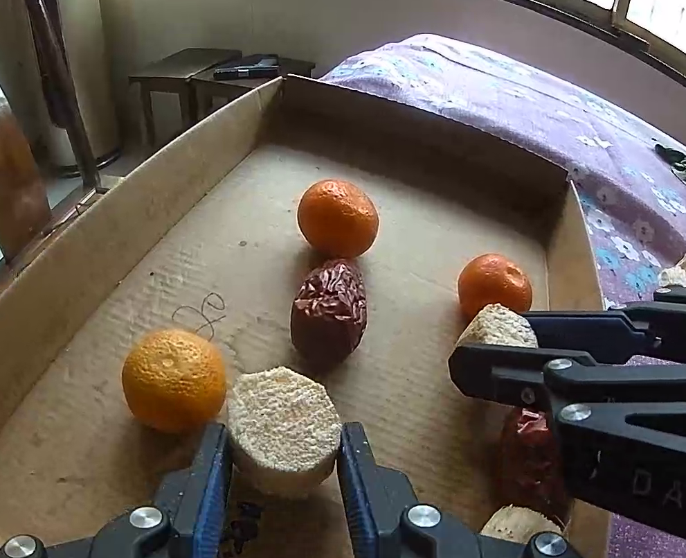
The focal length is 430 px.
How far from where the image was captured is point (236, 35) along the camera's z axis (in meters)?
1.38

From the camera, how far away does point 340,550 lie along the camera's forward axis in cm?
11.0

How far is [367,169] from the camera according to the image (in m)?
0.26

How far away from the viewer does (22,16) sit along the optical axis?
1042 millimetres

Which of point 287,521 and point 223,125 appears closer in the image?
point 287,521

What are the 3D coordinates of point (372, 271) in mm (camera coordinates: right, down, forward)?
(14, -4, 197)

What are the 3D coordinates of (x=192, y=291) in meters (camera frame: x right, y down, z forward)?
(-0.063, 0.005, 0.171)

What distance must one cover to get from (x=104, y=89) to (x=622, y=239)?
1913 millimetres

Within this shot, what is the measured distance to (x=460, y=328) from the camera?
0.18m

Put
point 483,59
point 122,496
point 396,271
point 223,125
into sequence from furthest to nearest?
point 483,59 > point 223,125 > point 396,271 > point 122,496

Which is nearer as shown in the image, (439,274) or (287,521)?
(287,521)

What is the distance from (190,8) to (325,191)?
5.386ft

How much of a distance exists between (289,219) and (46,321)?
0.413ft

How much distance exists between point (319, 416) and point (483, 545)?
2.24 inches

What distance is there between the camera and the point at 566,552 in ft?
0.20

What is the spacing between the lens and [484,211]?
0.26 meters

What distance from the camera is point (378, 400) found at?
150 mm

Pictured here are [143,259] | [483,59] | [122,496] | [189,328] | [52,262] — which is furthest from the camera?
[483,59]

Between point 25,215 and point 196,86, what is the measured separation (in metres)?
0.85

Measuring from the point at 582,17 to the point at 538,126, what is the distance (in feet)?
3.51

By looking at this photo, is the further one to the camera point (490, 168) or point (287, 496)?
point (490, 168)

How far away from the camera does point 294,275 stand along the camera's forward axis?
0.18 metres

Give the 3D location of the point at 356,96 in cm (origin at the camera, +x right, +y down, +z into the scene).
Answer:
(1.1, -12.1, 26.5)
